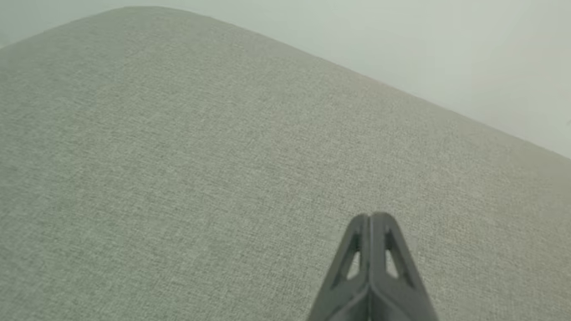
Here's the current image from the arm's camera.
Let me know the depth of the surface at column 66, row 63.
37.0 centimetres.
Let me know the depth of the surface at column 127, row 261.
21.8 centimetres.
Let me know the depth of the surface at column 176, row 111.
33.2 centimetres.
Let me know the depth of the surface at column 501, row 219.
29.3 centimetres.
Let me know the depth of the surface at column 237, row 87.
38.1 centimetres.
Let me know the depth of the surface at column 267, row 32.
68.6 centimetres.
